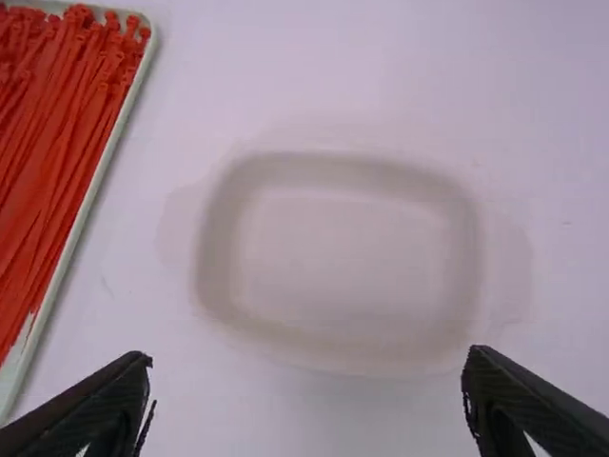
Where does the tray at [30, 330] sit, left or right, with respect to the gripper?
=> left
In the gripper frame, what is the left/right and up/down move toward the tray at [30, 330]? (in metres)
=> 0.206 left and 0.113 down
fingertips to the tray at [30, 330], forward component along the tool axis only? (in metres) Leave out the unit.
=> 0.145
